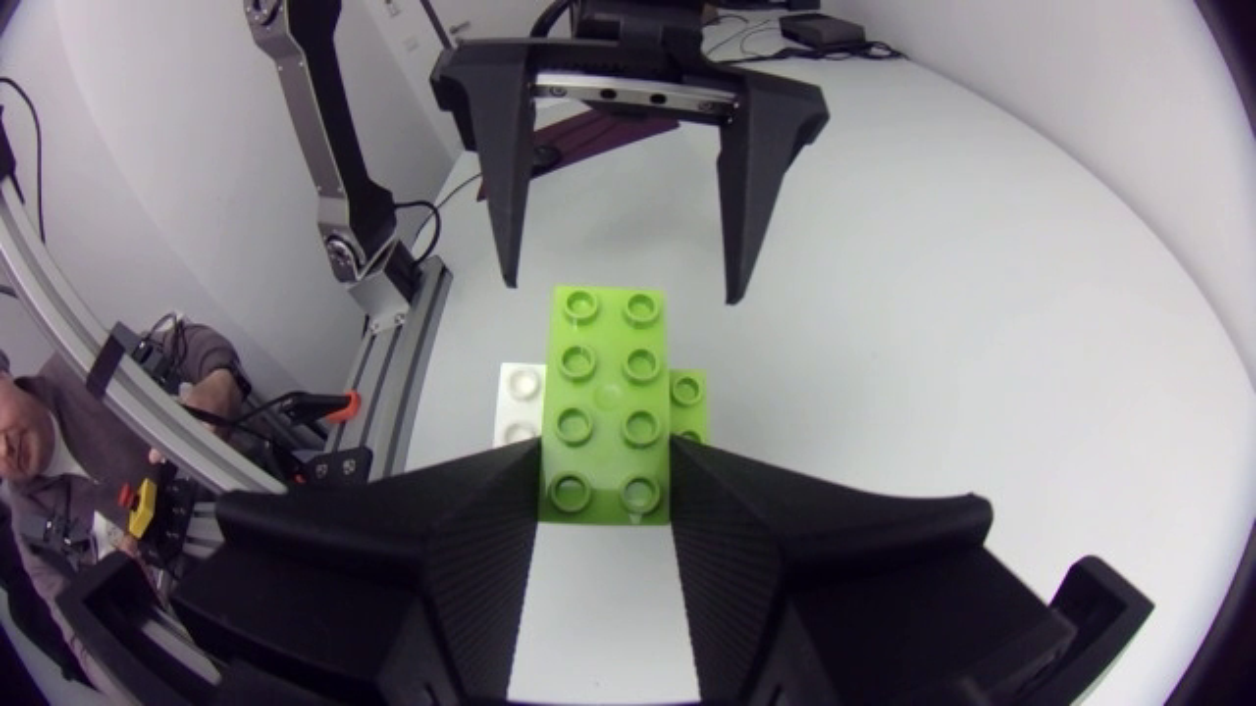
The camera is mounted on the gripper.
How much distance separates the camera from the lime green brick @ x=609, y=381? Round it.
It's 12 cm away.

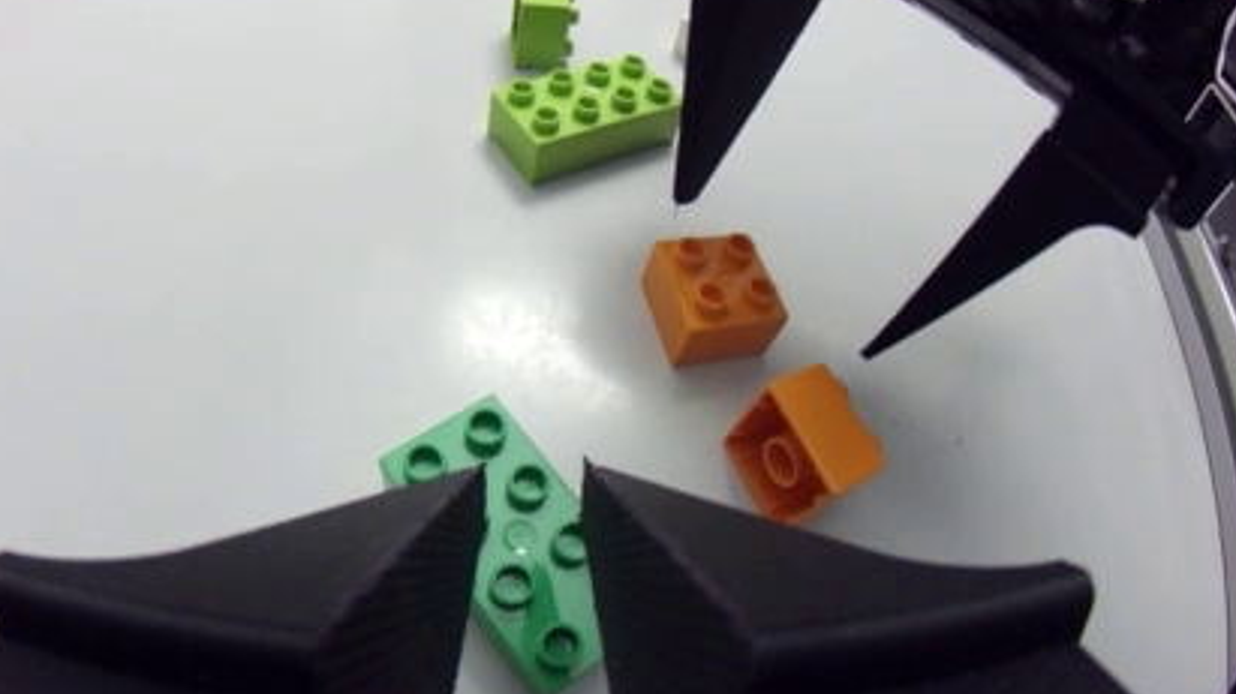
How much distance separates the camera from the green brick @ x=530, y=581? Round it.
It's 13 cm away.

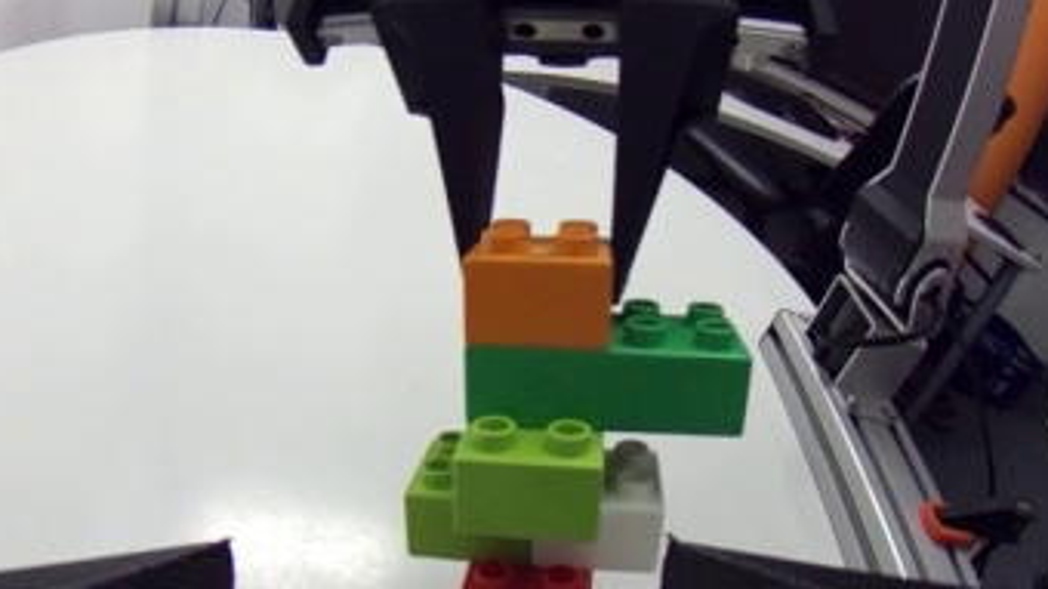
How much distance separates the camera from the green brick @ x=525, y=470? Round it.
It's 14 cm away.

